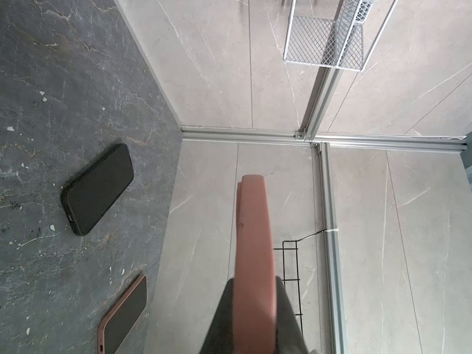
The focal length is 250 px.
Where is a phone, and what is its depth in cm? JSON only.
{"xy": [88, 196], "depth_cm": 35.5}
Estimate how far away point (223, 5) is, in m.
0.45
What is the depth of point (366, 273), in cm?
68.9
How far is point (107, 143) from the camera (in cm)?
40.8
